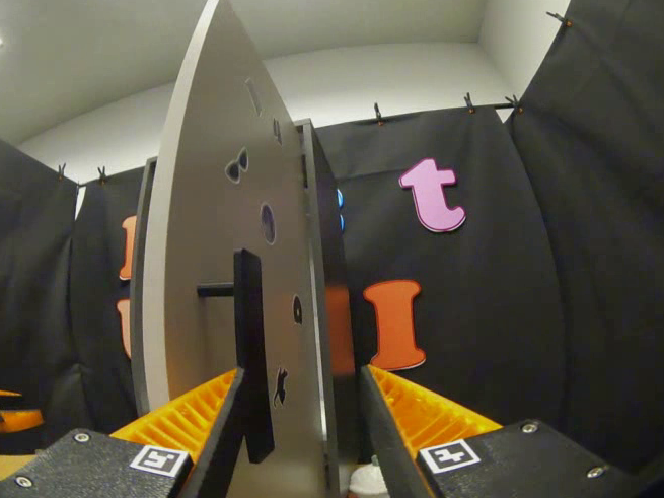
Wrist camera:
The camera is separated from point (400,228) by 40.6 inches.
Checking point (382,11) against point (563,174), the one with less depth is point (563,174).
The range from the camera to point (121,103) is 77.5 inches.
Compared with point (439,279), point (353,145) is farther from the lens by 8.3 inches.
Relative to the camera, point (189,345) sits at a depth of 6.5 inches.
